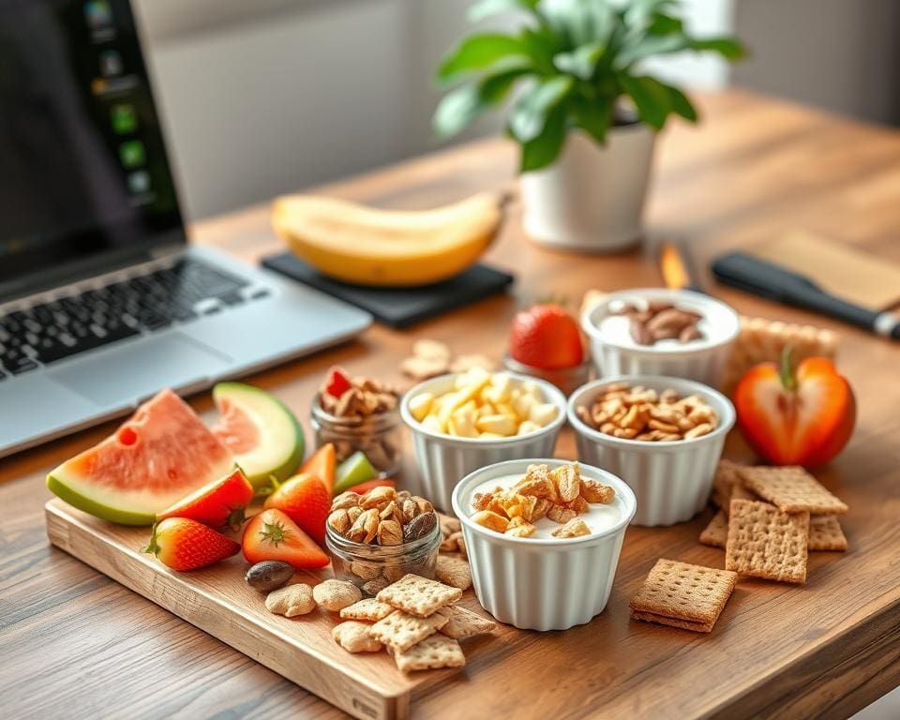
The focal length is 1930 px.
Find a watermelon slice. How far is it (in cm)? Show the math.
Pixel: (144, 465)
Edges: (60, 497), (214, 435)
Span in pixels = sqrt((214 - 60)**2 + (497 - 435)**2) = 166 px
Actual span ~ 9.6 cm
Depth = focal length * actual span / span in pixels = 1930 * 9.6 / 166 = 111.6 cm
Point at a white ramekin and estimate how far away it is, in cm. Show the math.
Pixel: (541, 562)
Edges: (462, 530), (610, 586)
Span in pixels = sqrt((610 - 462)**2 + (586 - 530)**2) = 158 px
Actual span ~ 8.4 cm
Depth = focal length * actual span / span in pixels = 1930 * 8.4 / 158 = 102.6 cm
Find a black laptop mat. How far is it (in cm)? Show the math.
Pixel: (399, 297)
Edges: (262, 265), (502, 290)
Span in pixels = sqrt((502 - 262)**2 + (290 - 265)**2) = 241 px
Actual span ~ 17.6 cm
Depth = focal length * actual span / span in pixels = 1930 * 17.6 / 241 = 140.9 cm
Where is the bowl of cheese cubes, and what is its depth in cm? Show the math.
Pixel: (479, 424)
Edges: (413, 444), (563, 397)
Span in pixels = sqrt((563 - 413)**2 + (444 - 397)**2) = 157 px
Actual span ~ 9.1 cm
Depth = focal length * actual span / span in pixels = 1930 * 9.1 / 157 = 111.9 cm
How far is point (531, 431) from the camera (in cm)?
110.7
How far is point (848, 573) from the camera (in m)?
1.074
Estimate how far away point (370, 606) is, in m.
1.006
